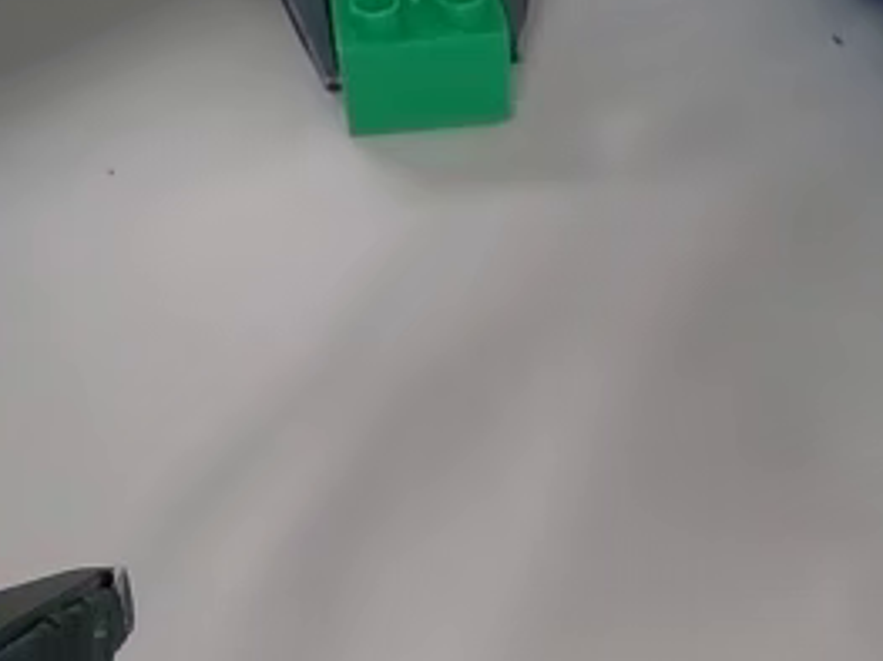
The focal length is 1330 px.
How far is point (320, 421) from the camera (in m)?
0.217
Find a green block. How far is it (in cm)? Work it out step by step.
Pixel: (421, 18)
Edge pixels: (336, 43), (509, 27)
Size in pixels = sqrt((509 - 336)**2 + (43 - 27)**2) = 174 px
True size ~ 3.2 cm
Distance from the camera = focal length * true size / size in pixels = 1330 * 3.2 / 174 = 24.5 cm
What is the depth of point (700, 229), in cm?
24.5
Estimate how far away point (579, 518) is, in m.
0.204
